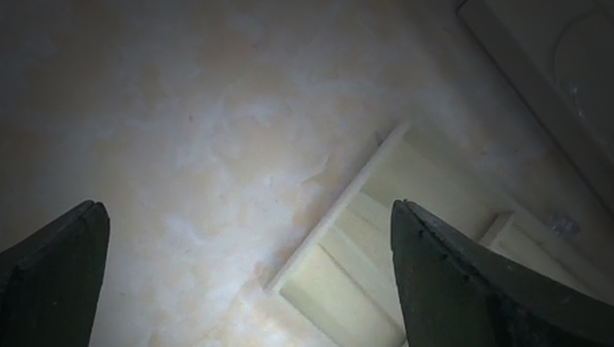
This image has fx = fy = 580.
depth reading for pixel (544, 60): 15.8 inches.
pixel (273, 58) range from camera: 14.5 inches.
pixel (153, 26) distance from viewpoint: 14.1 inches.
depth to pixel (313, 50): 14.7 inches.
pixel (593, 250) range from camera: 15.2 inches.
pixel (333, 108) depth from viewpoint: 14.6 inches.
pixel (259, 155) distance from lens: 14.1 inches.
